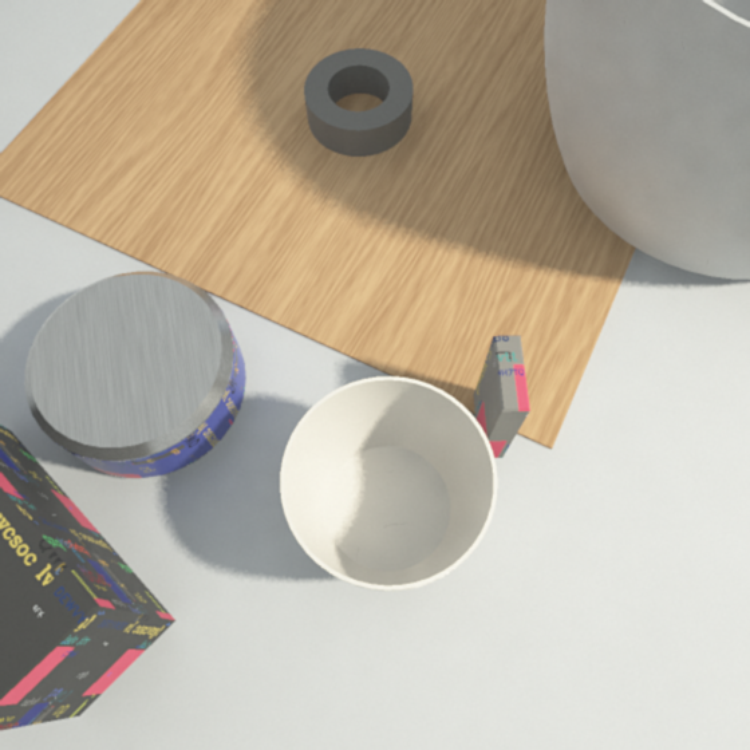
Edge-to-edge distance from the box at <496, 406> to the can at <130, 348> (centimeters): 10.1 cm
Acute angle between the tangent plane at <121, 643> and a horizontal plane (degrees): 90°
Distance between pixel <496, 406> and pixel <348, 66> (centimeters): 21.2 cm
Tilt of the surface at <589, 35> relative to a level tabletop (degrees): 87°
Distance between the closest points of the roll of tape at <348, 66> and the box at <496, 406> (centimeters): 14.3 cm
